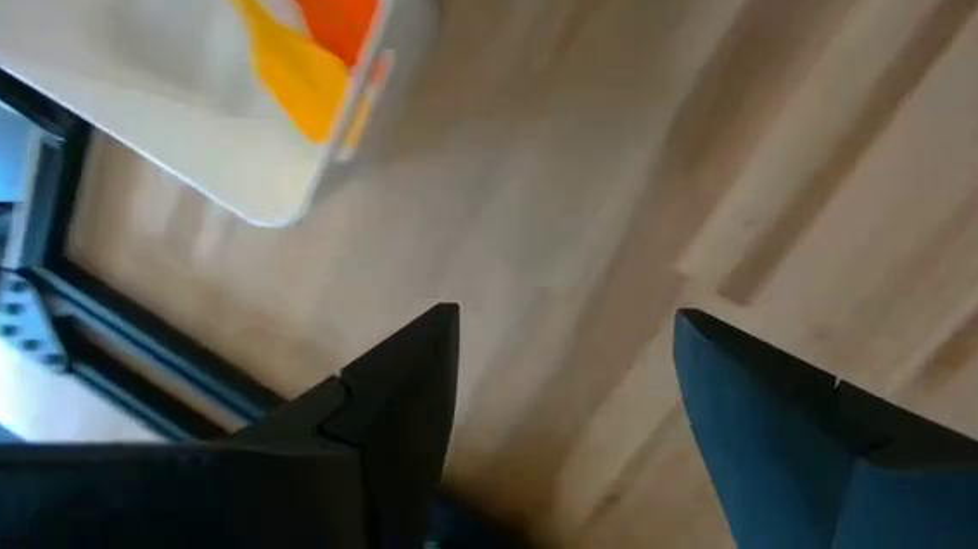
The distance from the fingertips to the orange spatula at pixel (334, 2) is 24.7 cm.
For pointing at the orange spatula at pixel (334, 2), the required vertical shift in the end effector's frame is up.
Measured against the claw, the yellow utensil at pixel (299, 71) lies left.
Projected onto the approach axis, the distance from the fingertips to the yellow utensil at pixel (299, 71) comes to 21.2 cm.
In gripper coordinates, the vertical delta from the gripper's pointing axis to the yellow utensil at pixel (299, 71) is 4.0 cm up.
